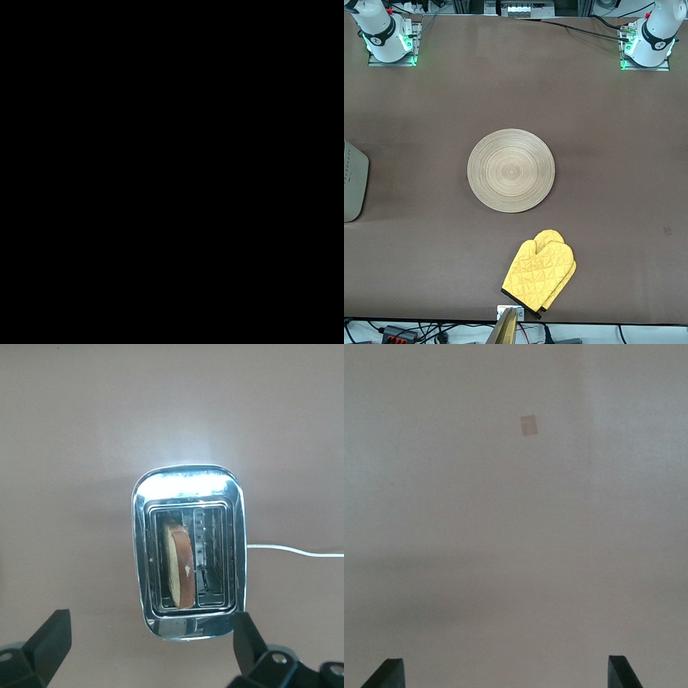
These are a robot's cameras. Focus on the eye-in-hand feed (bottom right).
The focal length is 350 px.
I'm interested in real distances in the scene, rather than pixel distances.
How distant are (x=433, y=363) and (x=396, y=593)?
14.40 inches

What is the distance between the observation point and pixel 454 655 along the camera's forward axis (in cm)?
56.9

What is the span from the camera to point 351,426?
54.8 cm

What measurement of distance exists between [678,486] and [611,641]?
27.4 cm

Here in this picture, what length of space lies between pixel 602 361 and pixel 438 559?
1.308 ft

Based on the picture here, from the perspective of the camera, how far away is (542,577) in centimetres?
55.2

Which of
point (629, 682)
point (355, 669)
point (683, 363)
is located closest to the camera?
point (629, 682)

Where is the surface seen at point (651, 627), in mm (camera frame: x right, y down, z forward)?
(225, 186, 553)

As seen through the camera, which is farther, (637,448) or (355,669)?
(355,669)

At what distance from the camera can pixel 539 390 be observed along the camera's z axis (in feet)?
1.749

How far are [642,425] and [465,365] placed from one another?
0.286m

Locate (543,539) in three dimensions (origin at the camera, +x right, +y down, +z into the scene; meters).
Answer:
(0.044, 0.039, 0.547)

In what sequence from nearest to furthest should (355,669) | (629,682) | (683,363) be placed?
1. (629,682)
2. (683,363)
3. (355,669)

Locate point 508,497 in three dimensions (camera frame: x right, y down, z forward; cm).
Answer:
(-1.2, -2.9, 54.5)

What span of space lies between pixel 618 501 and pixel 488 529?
21.0 cm

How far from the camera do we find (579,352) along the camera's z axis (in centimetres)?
52.7

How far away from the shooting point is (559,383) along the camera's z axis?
1.743 ft

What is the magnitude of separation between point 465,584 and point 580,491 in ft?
0.781

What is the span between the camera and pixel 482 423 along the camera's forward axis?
540 millimetres

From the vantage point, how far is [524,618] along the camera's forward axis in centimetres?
55.9

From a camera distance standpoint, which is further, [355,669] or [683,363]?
[355,669]

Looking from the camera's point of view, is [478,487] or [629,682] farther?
[478,487]

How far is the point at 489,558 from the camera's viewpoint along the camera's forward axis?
553mm
